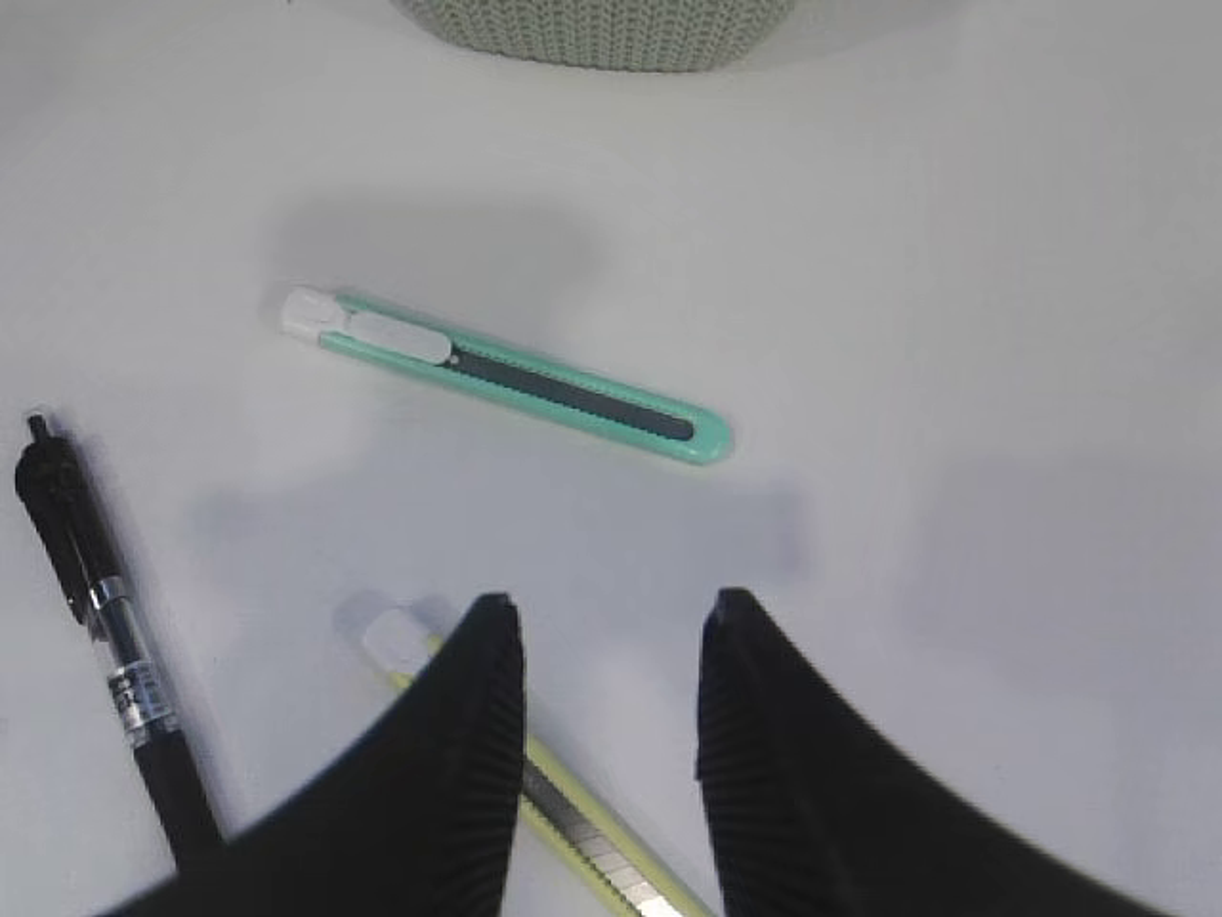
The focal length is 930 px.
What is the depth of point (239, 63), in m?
0.295
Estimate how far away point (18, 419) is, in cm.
26.2
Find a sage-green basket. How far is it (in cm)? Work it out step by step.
Position in the image: (673, 37)
Edge pixels: (438, 36), (764, 36)
Span in the image = 764 - 438 = 326 px
Physical span ≈ 10.0 cm
Distance from the camera = focal length × physical span / span in the image = 930 × 10.0 / 326 = 28.5 cm
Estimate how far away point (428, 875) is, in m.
0.064
